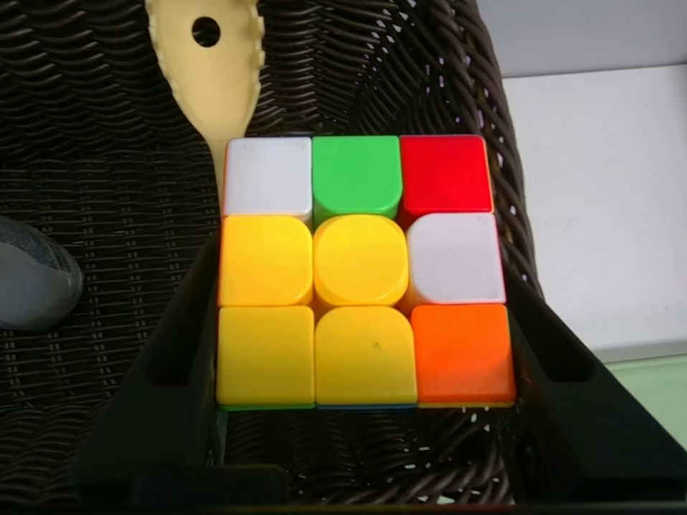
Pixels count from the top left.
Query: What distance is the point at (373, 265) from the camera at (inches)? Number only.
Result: 3.9
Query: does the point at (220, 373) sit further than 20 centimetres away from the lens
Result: No
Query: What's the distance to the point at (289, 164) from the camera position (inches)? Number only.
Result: 4.1
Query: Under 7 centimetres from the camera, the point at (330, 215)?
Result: No
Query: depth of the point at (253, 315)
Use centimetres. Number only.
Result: 9.5
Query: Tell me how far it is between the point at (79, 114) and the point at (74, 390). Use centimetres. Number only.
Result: 13.1
